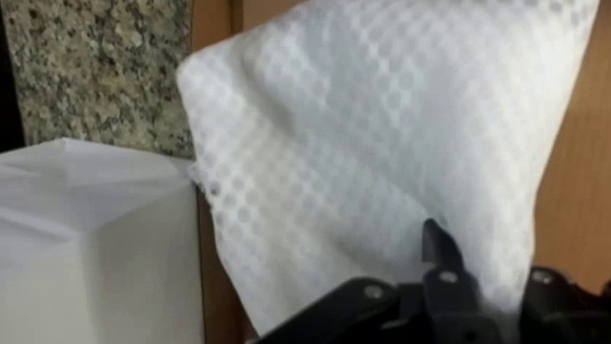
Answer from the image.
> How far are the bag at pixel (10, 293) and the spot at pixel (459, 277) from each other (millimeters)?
254 millimeters
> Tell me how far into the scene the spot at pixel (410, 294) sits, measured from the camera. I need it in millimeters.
126 millimeters
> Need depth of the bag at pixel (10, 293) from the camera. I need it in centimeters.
29.2 centimeters
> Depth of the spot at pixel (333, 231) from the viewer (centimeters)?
17.8 centimeters
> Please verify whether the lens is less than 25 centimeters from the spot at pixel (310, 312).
Yep
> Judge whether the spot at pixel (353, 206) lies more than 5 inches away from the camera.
Yep
